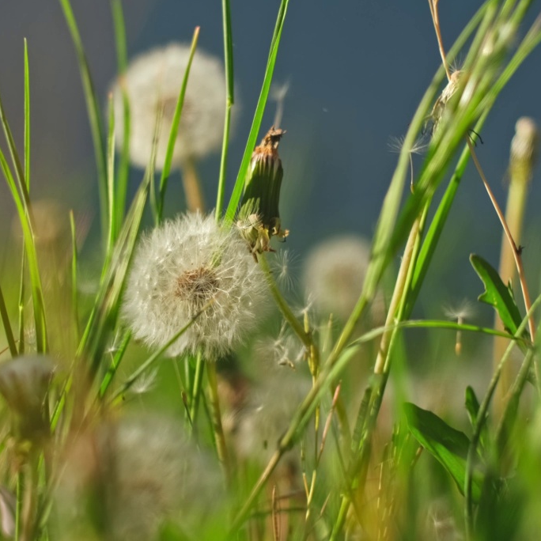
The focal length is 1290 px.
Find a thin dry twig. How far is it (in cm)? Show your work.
Pixel: (512, 242)
Endpoints: (469, 137), (535, 339)
Apparent size = √((535 − 469)² + (339 − 137)²) = 213 px
True size ≈ 5.5 cm
Depth = focal length × true size / apparent size = 1290 × 5.5 / 213 = 33.3 cm
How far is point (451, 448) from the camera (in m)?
0.326
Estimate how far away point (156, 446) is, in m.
0.274
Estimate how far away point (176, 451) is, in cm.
27.6
